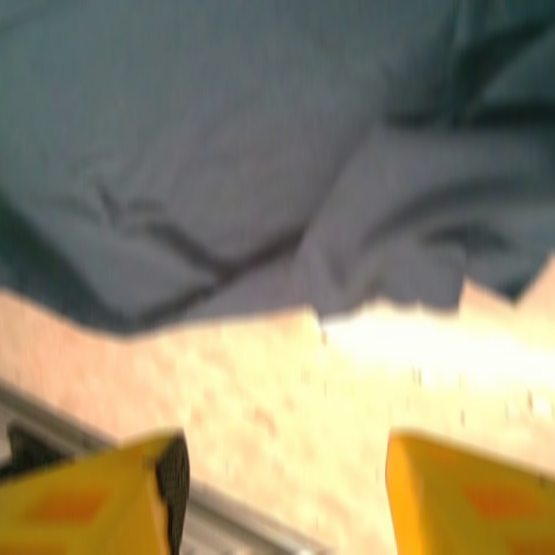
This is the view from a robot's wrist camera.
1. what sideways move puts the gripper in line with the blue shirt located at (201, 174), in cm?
Left: 4.4 cm.
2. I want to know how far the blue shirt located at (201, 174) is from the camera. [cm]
24.6 cm.
